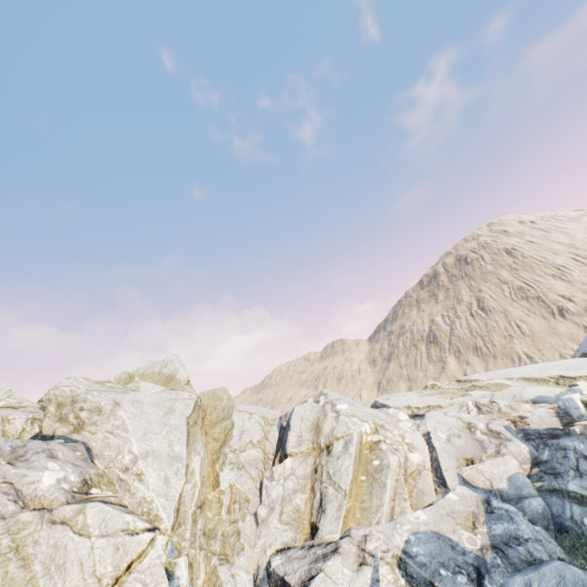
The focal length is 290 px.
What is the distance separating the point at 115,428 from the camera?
12.7 metres

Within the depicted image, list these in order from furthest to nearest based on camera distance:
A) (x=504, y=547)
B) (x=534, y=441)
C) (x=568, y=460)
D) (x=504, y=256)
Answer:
1. (x=504, y=256)
2. (x=534, y=441)
3. (x=568, y=460)
4. (x=504, y=547)

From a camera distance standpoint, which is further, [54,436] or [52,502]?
[54,436]

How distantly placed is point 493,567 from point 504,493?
15.6ft

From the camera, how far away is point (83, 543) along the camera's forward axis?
8938 mm

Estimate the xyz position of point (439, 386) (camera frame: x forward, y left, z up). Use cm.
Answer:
(2845, -1418, -902)

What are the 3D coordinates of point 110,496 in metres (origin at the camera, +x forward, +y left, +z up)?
(10.52, 6.56, -7.28)

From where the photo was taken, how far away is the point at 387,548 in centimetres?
941

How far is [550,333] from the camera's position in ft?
173

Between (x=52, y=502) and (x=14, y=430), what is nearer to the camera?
(x=52, y=502)

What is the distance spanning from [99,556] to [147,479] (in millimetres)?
2406

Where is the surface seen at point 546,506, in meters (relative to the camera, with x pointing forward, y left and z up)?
(11.24, -9.68, -8.17)

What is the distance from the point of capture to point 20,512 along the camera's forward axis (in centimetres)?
893

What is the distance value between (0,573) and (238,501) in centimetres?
727

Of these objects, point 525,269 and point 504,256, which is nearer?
point 525,269

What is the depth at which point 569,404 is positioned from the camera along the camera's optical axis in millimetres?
15703

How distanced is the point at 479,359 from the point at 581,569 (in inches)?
2363

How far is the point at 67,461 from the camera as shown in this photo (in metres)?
11.1

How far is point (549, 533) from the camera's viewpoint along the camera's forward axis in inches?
420

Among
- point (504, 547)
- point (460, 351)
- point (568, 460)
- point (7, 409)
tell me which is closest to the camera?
point (504, 547)

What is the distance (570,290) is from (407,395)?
53678 mm

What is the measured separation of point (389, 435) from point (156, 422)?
11.1 m

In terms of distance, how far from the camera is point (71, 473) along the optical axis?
10648 mm
